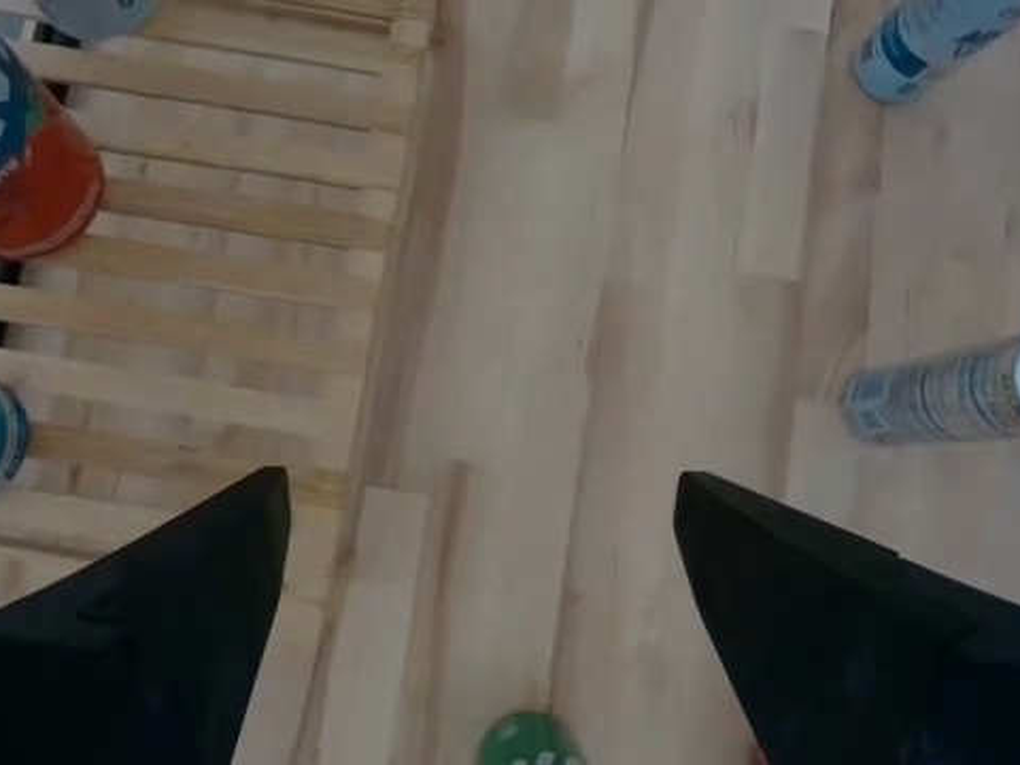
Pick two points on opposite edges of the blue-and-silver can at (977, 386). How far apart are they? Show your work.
Physical size ≈ 4.8 cm
Edges: (975, 349), (980, 438)
Size in the image = √((980 - 975)² + (438 - 349)²) = 89 px
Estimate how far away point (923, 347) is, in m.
0.468
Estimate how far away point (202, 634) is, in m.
0.073
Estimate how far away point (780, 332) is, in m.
0.465
